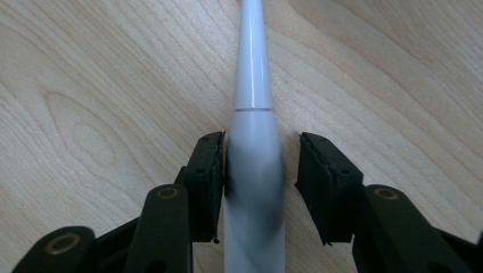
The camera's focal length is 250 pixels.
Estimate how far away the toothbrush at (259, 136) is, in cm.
8.7
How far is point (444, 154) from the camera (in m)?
0.111
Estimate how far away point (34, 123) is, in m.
0.114
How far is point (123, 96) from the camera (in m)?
0.113
